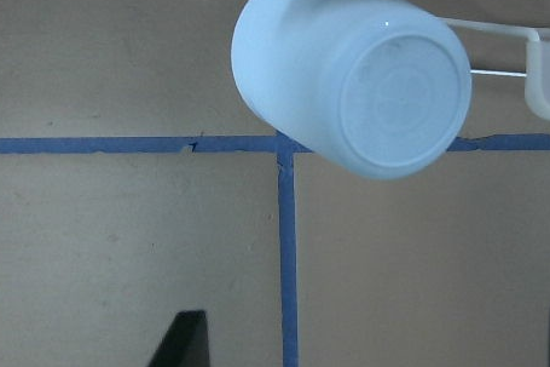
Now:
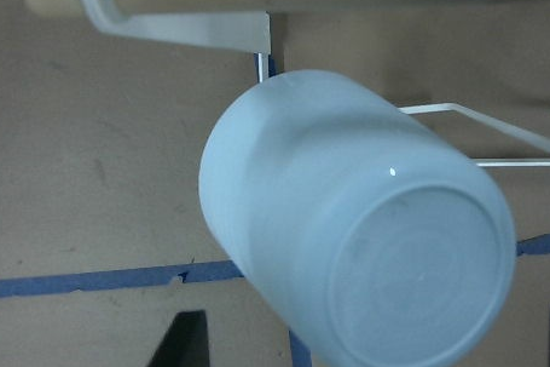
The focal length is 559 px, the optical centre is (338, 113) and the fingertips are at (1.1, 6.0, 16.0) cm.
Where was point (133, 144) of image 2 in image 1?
[158, 29]
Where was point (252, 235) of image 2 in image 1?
[283, 69]
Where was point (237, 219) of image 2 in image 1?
[269, 62]
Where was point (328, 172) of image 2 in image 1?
[345, 22]
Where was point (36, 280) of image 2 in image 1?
[64, 140]
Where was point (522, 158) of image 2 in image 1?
[485, 67]
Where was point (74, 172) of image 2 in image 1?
[103, 49]
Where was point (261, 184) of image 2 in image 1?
[292, 34]
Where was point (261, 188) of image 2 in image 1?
[291, 37]
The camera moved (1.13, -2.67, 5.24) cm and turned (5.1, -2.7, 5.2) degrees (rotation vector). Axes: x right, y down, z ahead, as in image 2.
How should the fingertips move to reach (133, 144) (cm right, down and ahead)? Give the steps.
In image 1: (158, 29)
Lens distortion: small
Corrected for the turn = (158, 29) rotated by (-5.1, 2.7, -5.2) degrees = (183, 95)
Parallax in x = 183 - 133 = 50 px
Pixels from centre = 183 - 338 = -155 px
Depth = (focal length * move right - pixels from centre * move ahead) / parallax = (559 * 1.13 - (-155) * 5.24) / 50 = (631.67 - (-812.2)) / 50 = 1443.87 / 50 = 28.9 cm
Right of the camera = (x - centre x) * depth / focal length = (133 - 338) * 28.9 / 559 = -10.6 cm
Down from the camera = (y - centre y) * depth / focal length = (144 - 113) * 28.9 / 559 = 1.6 cm
Offset = (right, down, depth) - fingertips = (-10.6, 1.6, 28.9) - (1.1, 6.0, 16.0) = (-11.7, -4.4, 12.9) cm
Between the fingers? no
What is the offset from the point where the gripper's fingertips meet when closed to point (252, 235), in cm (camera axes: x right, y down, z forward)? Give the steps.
In image 1: (283, 69)
Lens distortion: small
Corrected for the turn = (283, 69) rotated by (-5.1, 2.7, -5.2) degrees = (308, 123)
Parallax in y = 123 - 235 = -112 px
Pixels from centre = 123 - 113 = 10 px
Depth = (focal length * move down - pixels from centre * move ahead) / parallax = (559 * (-2.67) - 10 * 5.24) / (-112) = (-1492.53 - 52.4) / (-112) = -1544.93 / (-112) = 13.8 cm
Right of the camera = (x - centre x) * depth / focal length = (252 - 338) * 13.8 / 559 = -2.1 cm
Down from the camera = (y - centre y) * depth / focal length = (235 - 113) * 13.8 / 559 = 3.0 cm
Offset = (right, down, depth) - fingertips = (-2.1, 3.0, 13.8) - (1.1, 6.0, 16.0) = (-3.2, -3.0, -2.2) cm
Between the fingers? no
